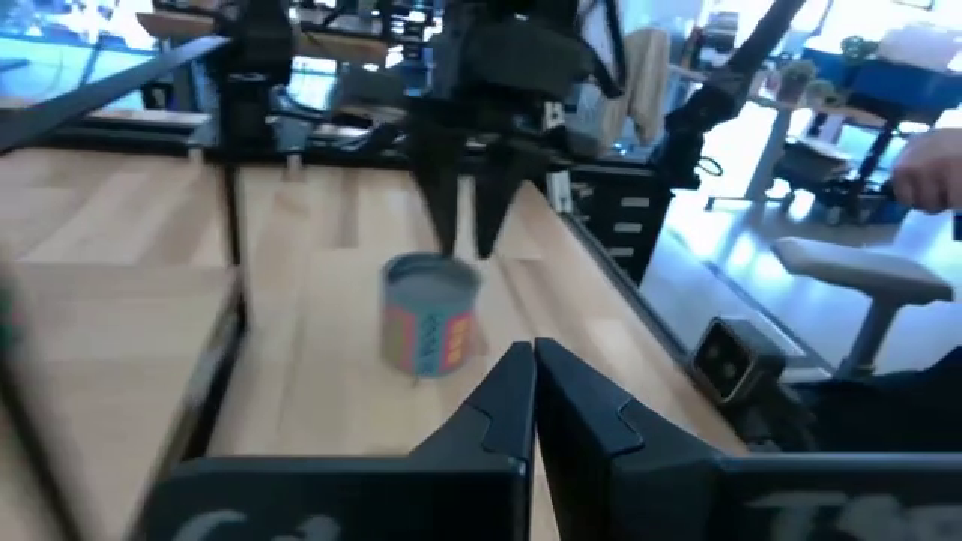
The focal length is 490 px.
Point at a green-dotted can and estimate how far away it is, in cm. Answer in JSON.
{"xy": [432, 283], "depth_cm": 30.8}
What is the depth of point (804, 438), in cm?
28.5
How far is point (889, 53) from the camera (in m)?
2.78
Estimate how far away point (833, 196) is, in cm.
325.7
